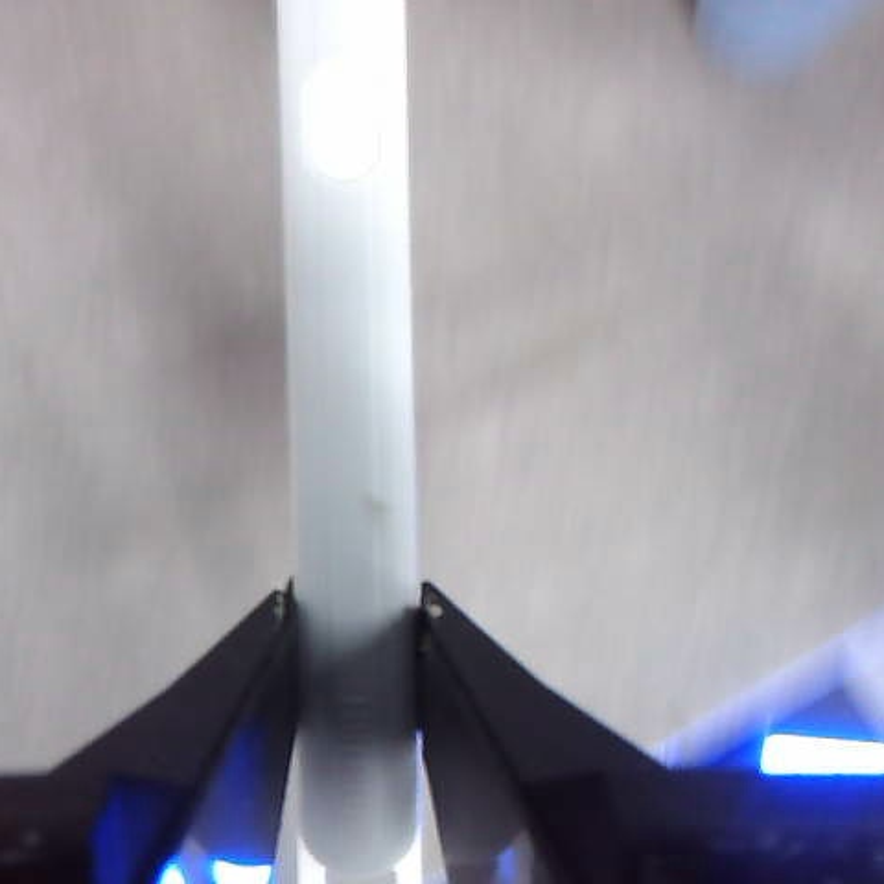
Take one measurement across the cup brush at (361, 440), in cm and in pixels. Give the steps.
True size ≈ 1.7 cm
Edges: (291, 442), (413, 440)
Size in pixels = √((413 - 291)² + (442 - 440)²) = 122 px
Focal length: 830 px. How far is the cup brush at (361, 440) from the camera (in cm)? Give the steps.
Distance = focal length × true size / size in pixels = 830 × 1.7 / 122 = 11.6 cm
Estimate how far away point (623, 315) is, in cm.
33.3
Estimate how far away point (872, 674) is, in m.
0.301
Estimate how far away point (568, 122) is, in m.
0.355
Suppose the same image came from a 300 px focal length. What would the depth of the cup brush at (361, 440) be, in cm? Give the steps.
Distance = focal length × true size / size in pixels = 300 × 1.7 / 122 = 4.2 cm
